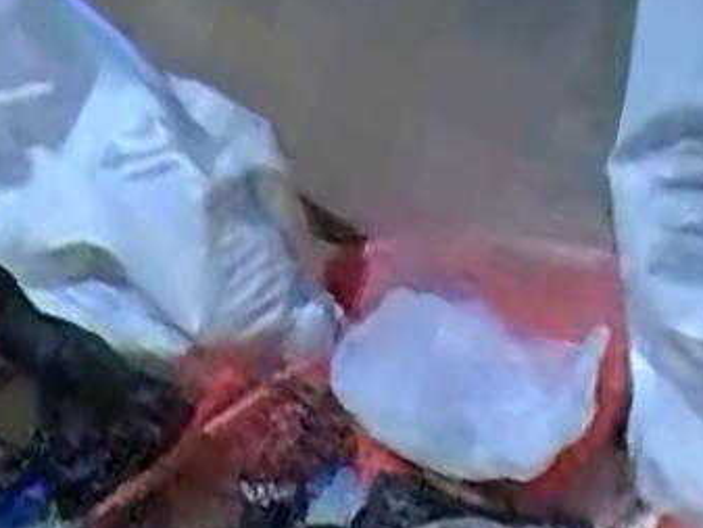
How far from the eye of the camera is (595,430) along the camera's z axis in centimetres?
98.9

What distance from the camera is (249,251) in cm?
108.6

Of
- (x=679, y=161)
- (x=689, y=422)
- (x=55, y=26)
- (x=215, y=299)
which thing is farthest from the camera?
(x=55, y=26)

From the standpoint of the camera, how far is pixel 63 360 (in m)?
0.99

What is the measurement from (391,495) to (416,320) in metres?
0.18

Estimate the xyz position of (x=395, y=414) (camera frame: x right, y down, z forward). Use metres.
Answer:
(0.035, 0.122, 1.139)

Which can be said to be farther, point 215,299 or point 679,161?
point 215,299

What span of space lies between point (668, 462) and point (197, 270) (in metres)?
0.40

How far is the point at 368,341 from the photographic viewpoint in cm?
113.3

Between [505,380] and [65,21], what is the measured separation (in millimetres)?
515

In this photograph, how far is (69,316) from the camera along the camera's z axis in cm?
113.9

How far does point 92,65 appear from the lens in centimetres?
123.7

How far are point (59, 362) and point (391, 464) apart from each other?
0.807 feet

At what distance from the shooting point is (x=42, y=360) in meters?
0.99

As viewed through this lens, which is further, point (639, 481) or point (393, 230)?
point (393, 230)

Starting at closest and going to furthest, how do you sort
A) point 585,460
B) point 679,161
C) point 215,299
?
point 679,161 < point 585,460 < point 215,299

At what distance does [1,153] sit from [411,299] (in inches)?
17.89

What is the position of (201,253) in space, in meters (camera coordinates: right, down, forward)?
(-0.120, -0.008, 1.112)

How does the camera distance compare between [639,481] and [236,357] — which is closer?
[639,481]

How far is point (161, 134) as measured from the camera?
1159mm

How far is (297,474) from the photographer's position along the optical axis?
3.212 feet

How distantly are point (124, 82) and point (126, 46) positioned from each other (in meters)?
0.04

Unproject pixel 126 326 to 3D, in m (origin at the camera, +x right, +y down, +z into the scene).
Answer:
(-0.182, 0.051, 1.118)
